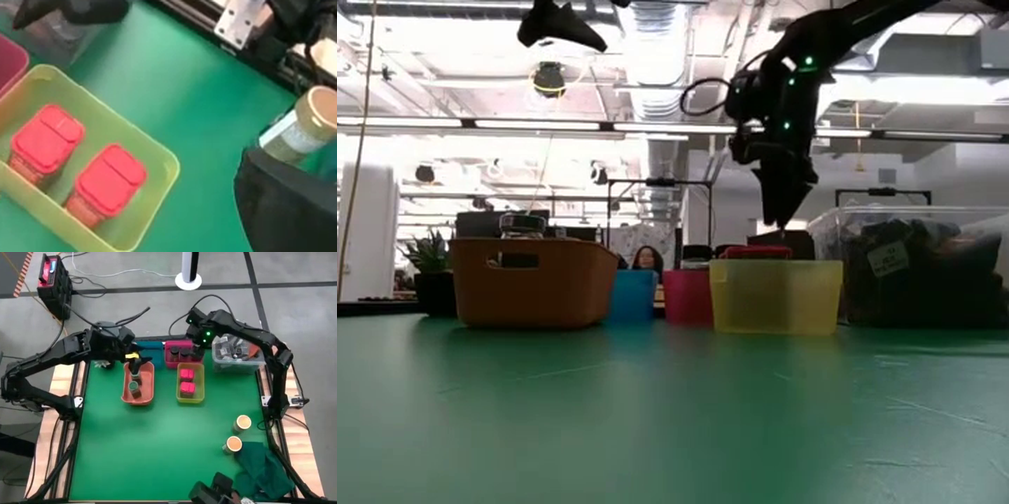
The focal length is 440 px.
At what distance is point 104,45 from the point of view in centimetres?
60.1

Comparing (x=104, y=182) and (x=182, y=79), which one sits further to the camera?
(x=182, y=79)

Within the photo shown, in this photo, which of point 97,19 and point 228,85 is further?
point 228,85

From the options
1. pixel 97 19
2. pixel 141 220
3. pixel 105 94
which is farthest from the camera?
pixel 105 94

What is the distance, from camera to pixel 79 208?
1.304ft

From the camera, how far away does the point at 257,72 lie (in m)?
0.710

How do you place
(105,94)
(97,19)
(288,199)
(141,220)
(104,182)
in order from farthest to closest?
(105,94)
(141,220)
(104,182)
(97,19)
(288,199)

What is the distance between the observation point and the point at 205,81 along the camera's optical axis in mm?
650

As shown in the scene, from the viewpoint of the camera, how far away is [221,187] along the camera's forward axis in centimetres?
56.4

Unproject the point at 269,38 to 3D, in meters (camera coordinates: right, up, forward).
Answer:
(0.144, 0.130, 0.690)

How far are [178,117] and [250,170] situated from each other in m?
0.488

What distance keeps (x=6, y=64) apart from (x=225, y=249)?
31.9 centimetres

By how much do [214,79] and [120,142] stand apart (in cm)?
22.4

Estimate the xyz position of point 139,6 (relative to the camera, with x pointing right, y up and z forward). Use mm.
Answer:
(-45, 185, 677)

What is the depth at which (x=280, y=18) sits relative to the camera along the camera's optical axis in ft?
2.198

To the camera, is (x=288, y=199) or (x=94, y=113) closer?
(x=288, y=199)

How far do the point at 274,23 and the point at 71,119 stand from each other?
1.299 ft

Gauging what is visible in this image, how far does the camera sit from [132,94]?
0.578 m

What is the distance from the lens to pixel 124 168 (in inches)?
16.29

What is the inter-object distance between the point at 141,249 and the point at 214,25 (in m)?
0.381

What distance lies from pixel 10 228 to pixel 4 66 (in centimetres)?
17.9

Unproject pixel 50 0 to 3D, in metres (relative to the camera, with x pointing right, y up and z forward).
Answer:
(-0.083, 0.089, 0.300)

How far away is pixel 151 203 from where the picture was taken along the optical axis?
45.7cm
